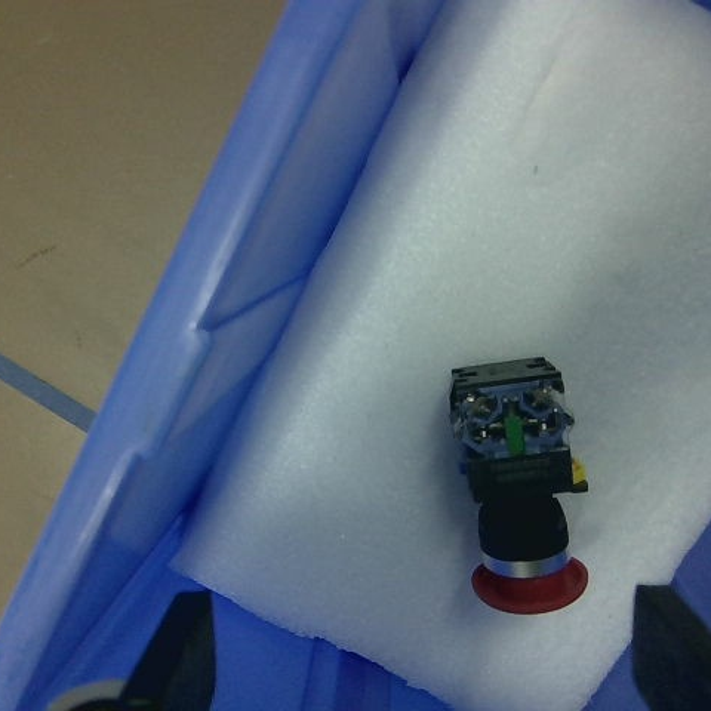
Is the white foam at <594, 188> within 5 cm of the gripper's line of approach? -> nope
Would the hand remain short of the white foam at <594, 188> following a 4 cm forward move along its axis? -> yep
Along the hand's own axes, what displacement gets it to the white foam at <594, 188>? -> right: 6.3 cm; up: 10.5 cm; forward: 7.8 cm
